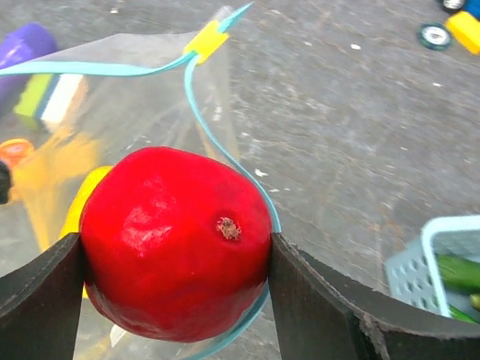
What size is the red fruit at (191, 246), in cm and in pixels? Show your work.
Physical span ≈ 6.3 cm
Opposite edges: (81, 232), (268, 257)
Span in pixels = √((268 - 81)² + (257 - 232)²) = 189 px
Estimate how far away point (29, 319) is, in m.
0.09
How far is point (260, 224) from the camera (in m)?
0.13
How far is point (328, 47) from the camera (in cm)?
45.9
